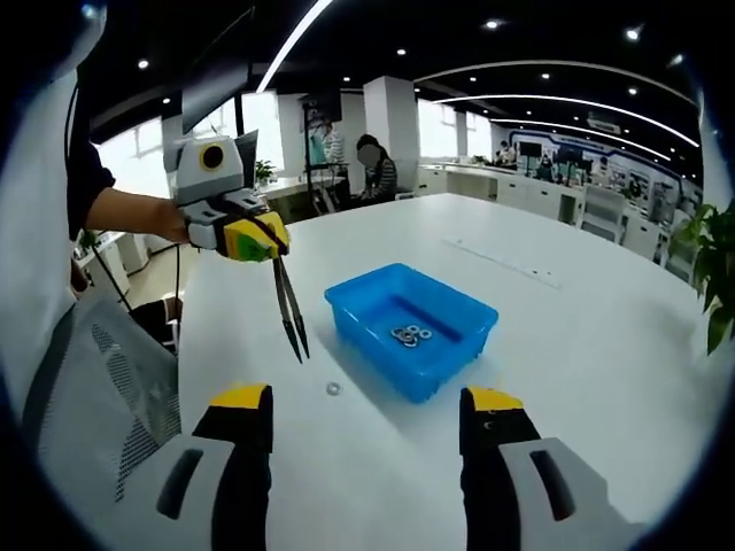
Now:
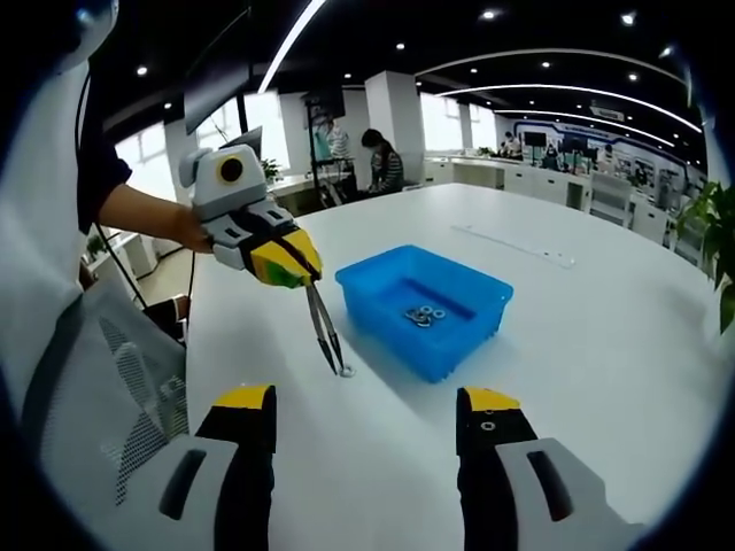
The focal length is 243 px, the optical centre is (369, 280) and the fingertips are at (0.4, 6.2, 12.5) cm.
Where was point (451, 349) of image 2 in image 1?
[436, 370]
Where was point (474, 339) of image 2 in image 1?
[459, 361]
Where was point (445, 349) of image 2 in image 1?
[429, 370]
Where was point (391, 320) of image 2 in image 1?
[378, 339]
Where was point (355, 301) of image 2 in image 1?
[343, 319]
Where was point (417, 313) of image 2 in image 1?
[404, 333]
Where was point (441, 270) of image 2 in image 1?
[429, 290]
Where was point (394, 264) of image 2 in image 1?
[383, 283]
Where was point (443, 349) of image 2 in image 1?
[428, 370]
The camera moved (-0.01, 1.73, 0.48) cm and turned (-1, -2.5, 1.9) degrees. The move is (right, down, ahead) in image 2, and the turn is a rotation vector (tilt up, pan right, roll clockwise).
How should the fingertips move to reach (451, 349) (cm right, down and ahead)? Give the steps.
Match in image 1: (436, 370)
Lens distortion: too large to triangulate
Estimated depth ~ 16.8 cm
Right of the camera ~ 6.1 cm
Down from the camera ~ 5.1 cm
Offset = (right, down, depth) - fingertips = (6.1, 5.1, 16.8) - (0.4, 6.2, 12.5) = (5.7, -1.1, 4.3) cm
If I closed now, would that point be between the fingertips? no
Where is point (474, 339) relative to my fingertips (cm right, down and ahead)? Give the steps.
Match in image 1: (459, 361)
Lens distortion: too large to triangulate
Estimated depth ~ 19.6 cm
Right of the camera ~ 9.3 cm
Down from the camera ~ 5.2 cm
Offset = (right, down, depth) - fingertips = (9.3, 5.2, 19.6) - (0.4, 6.2, 12.5) = (8.9, -1.0, 7.1) cm
If I closed now, would that point be between the fingertips? no
